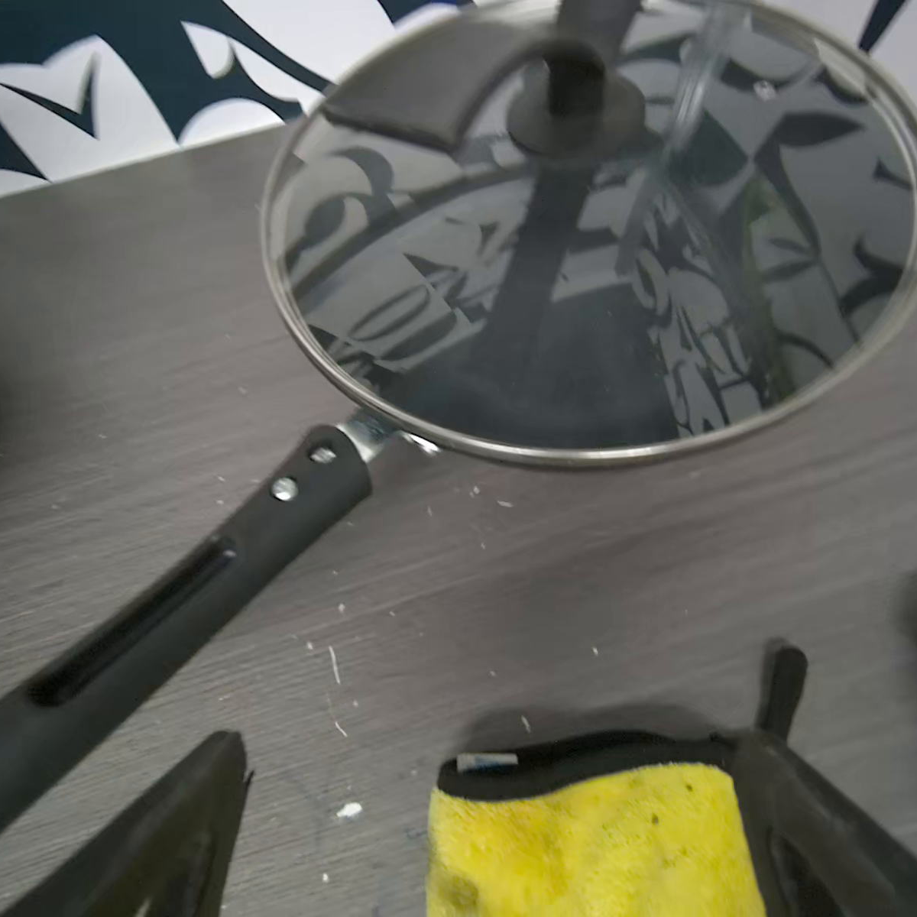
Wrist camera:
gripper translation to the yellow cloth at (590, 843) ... Right: 3.1 cm; down: 11.0 cm; forward: 4.6 cm
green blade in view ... No
